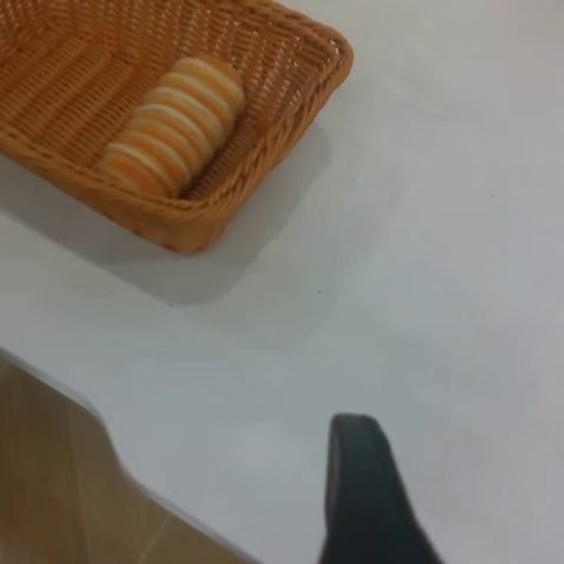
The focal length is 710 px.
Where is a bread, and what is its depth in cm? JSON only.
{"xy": [186, 118], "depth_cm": 48.9}
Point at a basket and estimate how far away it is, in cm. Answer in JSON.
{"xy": [41, 79], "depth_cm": 56.9}
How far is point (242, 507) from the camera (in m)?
0.41
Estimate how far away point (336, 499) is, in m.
0.10
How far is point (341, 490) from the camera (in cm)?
9.8
